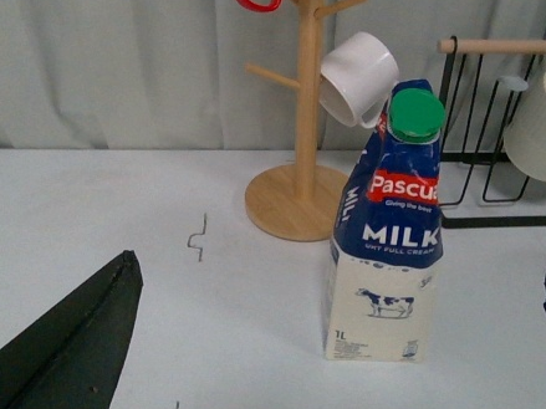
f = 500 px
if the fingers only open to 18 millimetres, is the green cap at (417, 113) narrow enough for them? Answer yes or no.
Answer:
No
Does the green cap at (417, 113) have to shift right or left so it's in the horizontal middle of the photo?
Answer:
left
